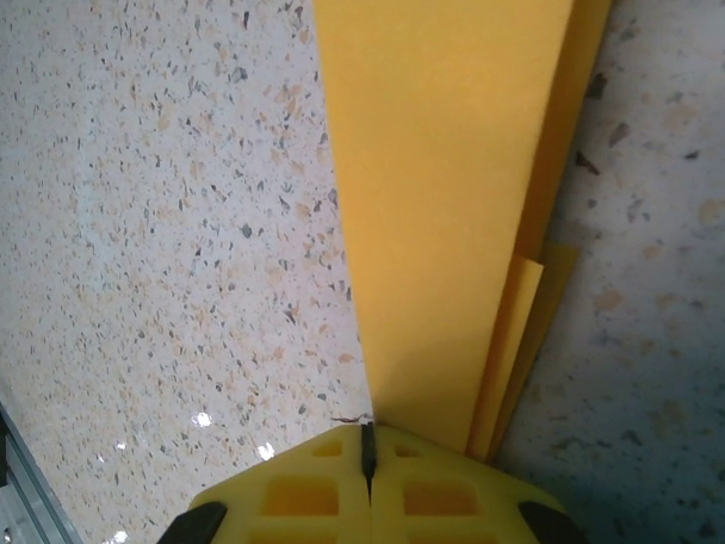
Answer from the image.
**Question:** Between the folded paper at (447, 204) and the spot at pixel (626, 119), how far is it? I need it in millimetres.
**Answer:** Just about 27 millimetres.

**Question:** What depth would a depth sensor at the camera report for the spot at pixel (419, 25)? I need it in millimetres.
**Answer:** About 73 millimetres.

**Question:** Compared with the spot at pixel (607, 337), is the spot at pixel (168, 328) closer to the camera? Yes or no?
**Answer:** No.

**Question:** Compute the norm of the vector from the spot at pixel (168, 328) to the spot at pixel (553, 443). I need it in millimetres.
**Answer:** Around 117 millimetres.

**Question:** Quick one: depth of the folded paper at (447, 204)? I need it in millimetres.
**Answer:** The depth is 75 millimetres.

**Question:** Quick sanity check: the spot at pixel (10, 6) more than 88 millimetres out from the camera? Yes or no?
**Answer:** Yes.

